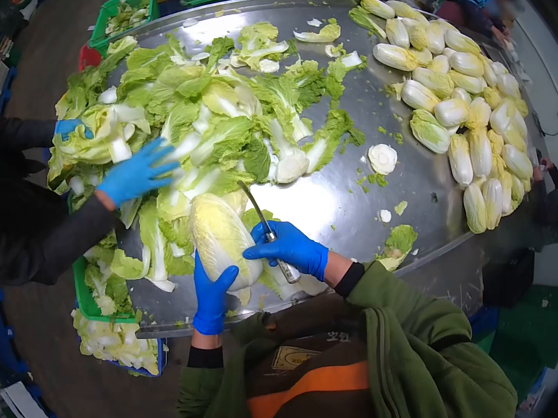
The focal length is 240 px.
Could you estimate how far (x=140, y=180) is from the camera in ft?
1.509

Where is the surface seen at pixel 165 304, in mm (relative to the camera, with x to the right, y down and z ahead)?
(-305, 269, 563)

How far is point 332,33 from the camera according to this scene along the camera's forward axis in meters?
0.672

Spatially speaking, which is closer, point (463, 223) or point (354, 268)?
point (354, 268)

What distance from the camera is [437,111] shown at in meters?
0.638

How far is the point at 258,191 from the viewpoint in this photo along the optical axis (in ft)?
2.057

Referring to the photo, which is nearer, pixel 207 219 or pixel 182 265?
pixel 207 219

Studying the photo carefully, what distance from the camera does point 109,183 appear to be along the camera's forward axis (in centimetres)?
42.5

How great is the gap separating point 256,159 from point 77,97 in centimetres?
101.3

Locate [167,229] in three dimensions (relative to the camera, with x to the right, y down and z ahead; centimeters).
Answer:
(-27.1, 5.2, 53.9)

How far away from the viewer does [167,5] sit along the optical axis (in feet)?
4.177

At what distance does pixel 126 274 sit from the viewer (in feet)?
1.809

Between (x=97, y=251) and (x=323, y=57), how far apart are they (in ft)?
3.768

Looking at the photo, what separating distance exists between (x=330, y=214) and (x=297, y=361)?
41.8 centimetres

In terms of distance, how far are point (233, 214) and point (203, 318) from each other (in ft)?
0.624

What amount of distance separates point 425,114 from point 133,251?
1015mm

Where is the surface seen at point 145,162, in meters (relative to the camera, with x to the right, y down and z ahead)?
(-0.296, -0.105, 0.464)

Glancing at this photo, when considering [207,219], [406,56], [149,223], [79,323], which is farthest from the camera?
[79,323]

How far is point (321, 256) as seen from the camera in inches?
14.35

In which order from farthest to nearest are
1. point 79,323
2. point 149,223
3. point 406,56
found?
point 79,323 > point 406,56 > point 149,223

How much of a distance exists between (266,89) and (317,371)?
0.665m

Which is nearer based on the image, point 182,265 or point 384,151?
point 182,265

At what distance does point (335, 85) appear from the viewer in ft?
2.231
